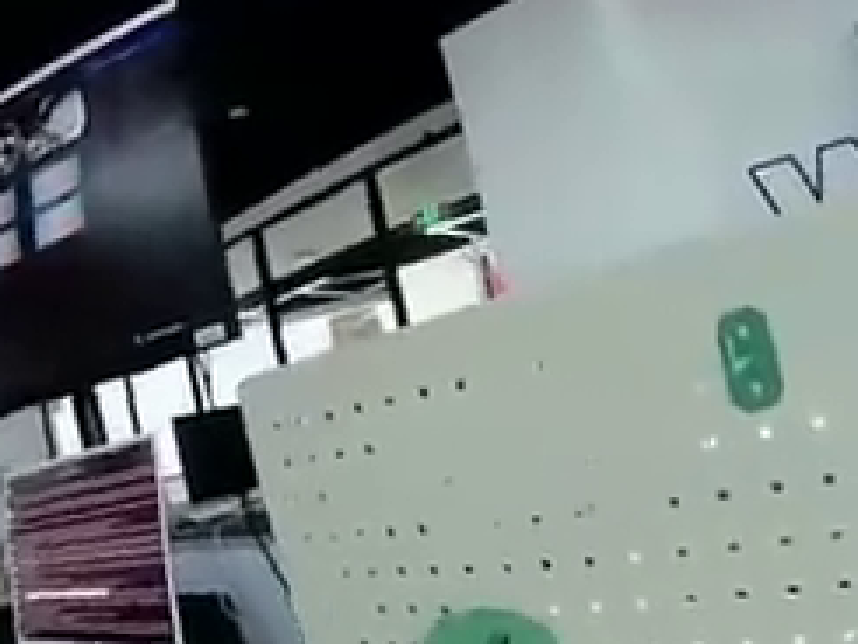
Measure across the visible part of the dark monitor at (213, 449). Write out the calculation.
True size ≈ 34.5 cm
Edges: (205, 415), (226, 500)
Apparent size = √((226 − 205)² + (500 − 415)²) = 88 px
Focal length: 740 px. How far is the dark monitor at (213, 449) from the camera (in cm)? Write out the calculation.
Depth = focal length × true size / apparent size = 740 × 34.5 / 88 = 290.1 cm
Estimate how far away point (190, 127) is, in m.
0.623
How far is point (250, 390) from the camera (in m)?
0.499
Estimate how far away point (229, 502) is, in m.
2.776
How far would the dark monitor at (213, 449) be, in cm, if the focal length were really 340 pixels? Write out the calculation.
Depth = focal length × true size / apparent size = 340 × 34.5 / 88 = 133.3 cm
